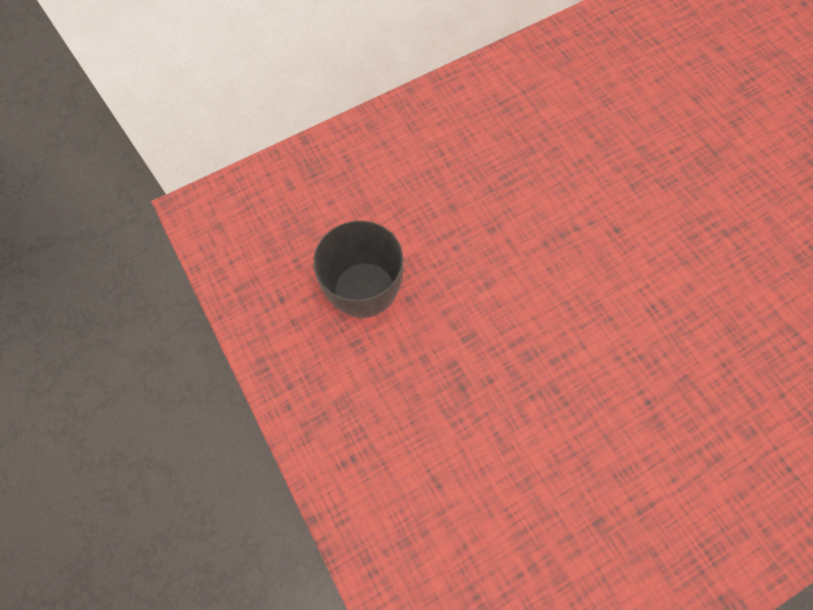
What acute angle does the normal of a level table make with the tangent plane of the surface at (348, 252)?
~13 degrees
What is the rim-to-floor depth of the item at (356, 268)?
~7.2cm
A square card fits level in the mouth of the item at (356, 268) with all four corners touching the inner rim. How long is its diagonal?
~8.5cm
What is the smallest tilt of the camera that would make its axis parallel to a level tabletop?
~67 degrees
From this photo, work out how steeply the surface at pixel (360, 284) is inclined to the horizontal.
~0 degrees
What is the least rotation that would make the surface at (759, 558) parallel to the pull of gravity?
~90 degrees
